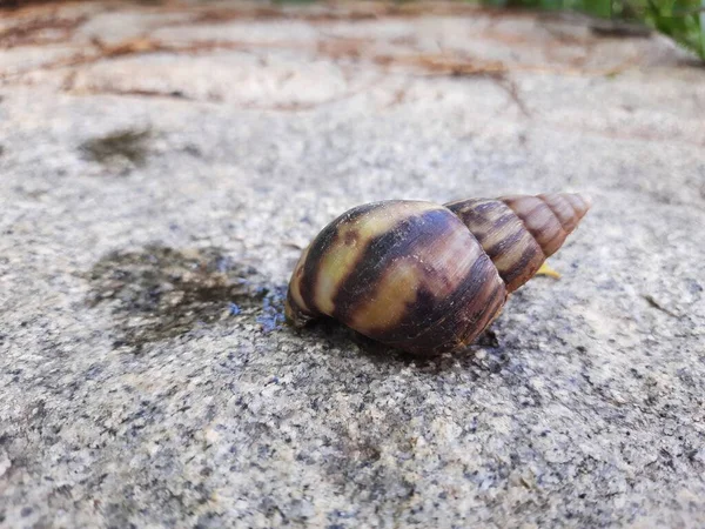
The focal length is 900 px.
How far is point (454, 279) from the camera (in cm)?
18.8
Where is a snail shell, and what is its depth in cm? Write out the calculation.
Pixel: (428, 266)
Edges: (287, 301), (585, 212)
Size in the image = sqrt((585 - 287)**2 + (301 - 212)**2) = 311 px
Actual size ~ 6.6 cm
Depth = focal length * actual size / size in the image = 900 * 6.6 / 311 = 19.1 cm
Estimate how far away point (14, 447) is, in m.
0.177
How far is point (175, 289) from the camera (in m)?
0.224
